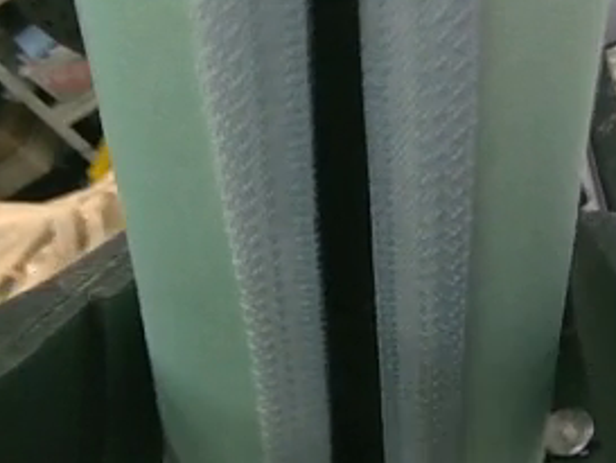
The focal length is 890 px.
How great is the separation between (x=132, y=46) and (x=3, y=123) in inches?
107.05

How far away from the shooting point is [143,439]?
12.4 cm

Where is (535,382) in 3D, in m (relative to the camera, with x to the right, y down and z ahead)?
(0.025, 0.017, 0.099)

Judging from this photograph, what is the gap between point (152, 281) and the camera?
92 millimetres

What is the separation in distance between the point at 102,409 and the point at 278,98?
5.5 centimetres

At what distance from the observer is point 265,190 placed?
2.98 inches

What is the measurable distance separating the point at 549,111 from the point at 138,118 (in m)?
0.03

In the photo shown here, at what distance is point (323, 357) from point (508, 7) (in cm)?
4.3

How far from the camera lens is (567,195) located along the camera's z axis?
8.0cm

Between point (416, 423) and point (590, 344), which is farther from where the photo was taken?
point (590, 344)

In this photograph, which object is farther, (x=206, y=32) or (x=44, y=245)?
(x=44, y=245)

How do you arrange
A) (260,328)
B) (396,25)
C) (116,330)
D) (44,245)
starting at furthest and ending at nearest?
(44,245) → (116,330) → (260,328) → (396,25)

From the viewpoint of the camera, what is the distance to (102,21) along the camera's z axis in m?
0.07

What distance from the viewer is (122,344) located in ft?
0.38

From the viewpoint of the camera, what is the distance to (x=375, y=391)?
96 mm

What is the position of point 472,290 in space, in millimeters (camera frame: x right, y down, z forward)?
(16, 5, 84)

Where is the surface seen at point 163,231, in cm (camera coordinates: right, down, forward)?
(-1.3, 0.0, 8.5)

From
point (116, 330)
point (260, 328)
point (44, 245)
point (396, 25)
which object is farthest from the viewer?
point (44, 245)

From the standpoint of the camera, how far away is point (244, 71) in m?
0.07

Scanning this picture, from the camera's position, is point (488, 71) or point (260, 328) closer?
point (488, 71)

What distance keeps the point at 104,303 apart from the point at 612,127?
602mm

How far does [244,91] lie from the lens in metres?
0.07
